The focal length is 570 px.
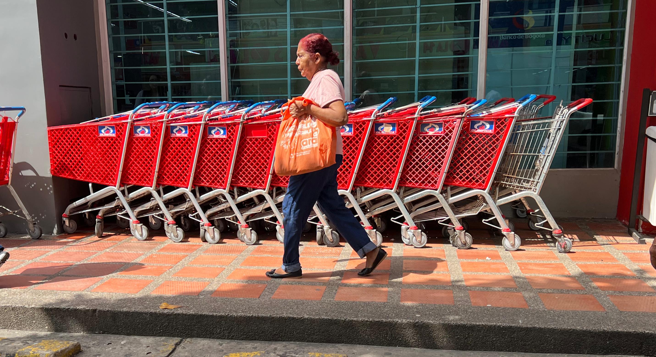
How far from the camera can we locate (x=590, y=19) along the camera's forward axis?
5.91 meters

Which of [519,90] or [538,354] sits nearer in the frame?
[538,354]

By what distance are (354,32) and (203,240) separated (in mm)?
2773

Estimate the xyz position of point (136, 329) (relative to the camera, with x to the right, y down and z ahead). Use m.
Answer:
(-1.19, 0.94, 3.58)

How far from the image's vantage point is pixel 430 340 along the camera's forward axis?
131 inches

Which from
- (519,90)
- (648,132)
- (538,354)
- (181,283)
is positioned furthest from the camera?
(519,90)

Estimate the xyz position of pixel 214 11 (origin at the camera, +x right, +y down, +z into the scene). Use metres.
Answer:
(-1.29, -1.89, 6.48)

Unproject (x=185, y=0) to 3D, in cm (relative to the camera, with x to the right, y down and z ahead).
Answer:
(-161, -200, 646)

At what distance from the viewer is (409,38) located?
6234mm

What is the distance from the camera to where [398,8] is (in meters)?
6.21

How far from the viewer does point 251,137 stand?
514cm

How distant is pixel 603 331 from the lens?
3156 millimetres

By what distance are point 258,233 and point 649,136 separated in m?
3.71

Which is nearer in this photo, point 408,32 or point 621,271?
point 621,271

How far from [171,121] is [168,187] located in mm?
1094

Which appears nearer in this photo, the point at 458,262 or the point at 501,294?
the point at 501,294

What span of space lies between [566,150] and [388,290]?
3313 millimetres

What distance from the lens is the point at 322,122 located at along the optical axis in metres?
3.78

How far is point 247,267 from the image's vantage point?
4.55m

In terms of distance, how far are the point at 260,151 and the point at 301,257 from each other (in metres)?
1.03

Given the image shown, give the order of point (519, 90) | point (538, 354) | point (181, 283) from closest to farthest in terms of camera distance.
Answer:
point (538, 354) → point (181, 283) → point (519, 90)

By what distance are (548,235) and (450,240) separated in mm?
1039

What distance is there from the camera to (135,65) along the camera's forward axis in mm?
6648
